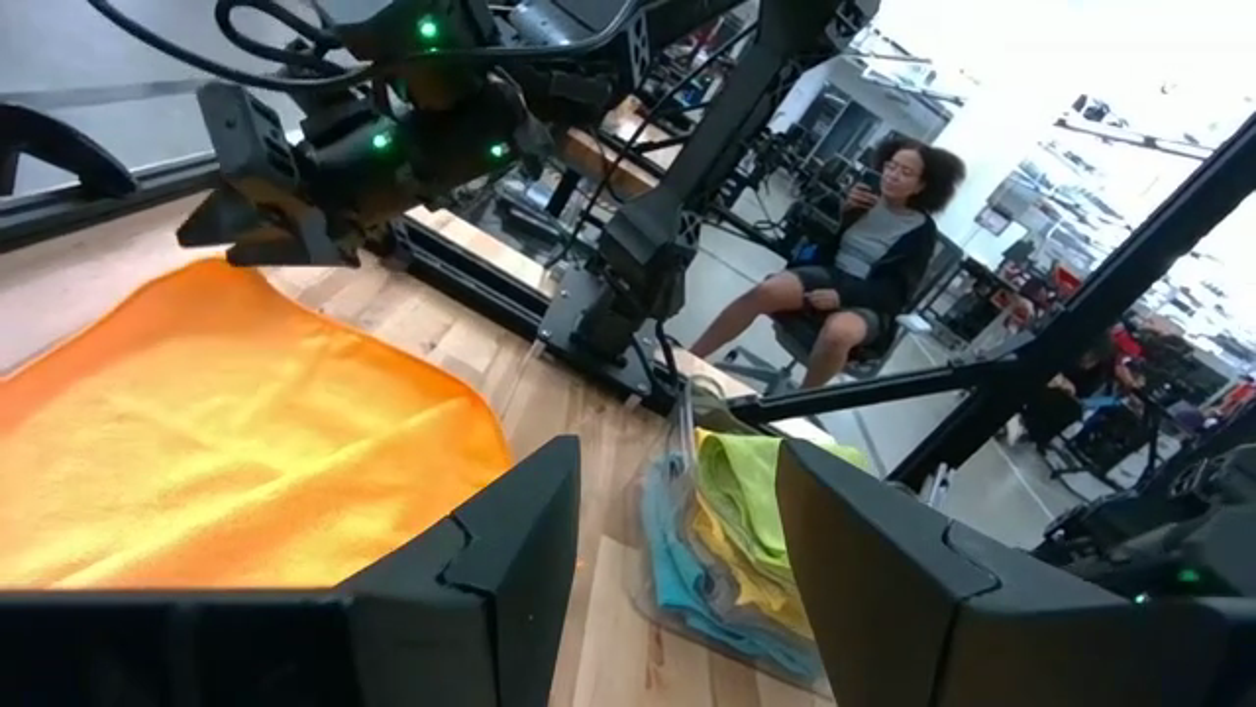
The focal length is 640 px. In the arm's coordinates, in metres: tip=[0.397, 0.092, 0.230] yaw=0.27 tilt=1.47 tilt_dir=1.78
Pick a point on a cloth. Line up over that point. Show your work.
Cloth: pixel (678, 570)
Where the gripper would land: below the picture
Offset right in the picture ≈ 0.144 m
Offset up in the picture ≈ 0.228 m
Picture right, in the arm's axes = (cos(yaw), sin(yaw)) = (cos(0.27), sin(0.27)) = (0.964, 0.267)
Picture up, in the arm's axes = (-sin(yaw), cos(yaw)) = (-0.267, 0.964)
Move = offset right · picture right + offset up · picture up = 0.144 · (0.964, 0.267) + 0.228 · (-0.267, 0.964) = (0.078, 0.258) m
Goal = tip + move = (0.397, 0.092) + (0.078, 0.258) = (0.475, 0.350) m
Distance to move = √(0.078² + 0.258²) = 0.270 m
Already lined up (within 0.02 m)? 0.270 ≥ 0.02, so no
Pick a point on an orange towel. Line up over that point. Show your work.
Orange towel: pixel (238, 448)
Where the gripper would land: below the picture
Offset right in the picture ≈ -0.132 m
Offset up in the picture ≈ 0.202 m
Picture right, in the arm's axes = (cos(yaw), sin(yaw)) = (cos(0.27), sin(0.27)) = (0.964, 0.267)
Picture up, in the arm's axes = (-sin(yaw), cos(yaw)) = (-0.267, 0.964)
Move = offset right · picture right + offset up · picture up = -0.132 · (0.964, 0.267) + 0.202 · (-0.267, 0.964) = (-0.181, 0.159) m
Goal = tip + move = (0.397, 0.092) + (-0.181, 0.159) = (0.216, 0.251) m
Distance to move = √((-0.181)² + 0.159²) = 0.241 m
Already lined up (within 0.02 m)? 0.241 ≥ 0.02, so no
